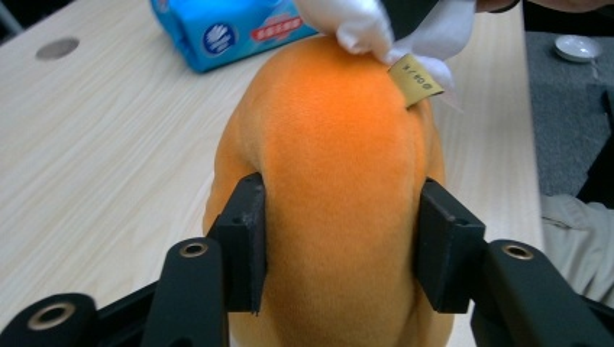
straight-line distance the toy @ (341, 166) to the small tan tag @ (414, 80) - 32 mm
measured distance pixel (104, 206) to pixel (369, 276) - 225 mm
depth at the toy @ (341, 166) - 81 mm
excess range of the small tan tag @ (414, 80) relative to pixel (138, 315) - 22 mm
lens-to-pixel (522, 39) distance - 319 mm
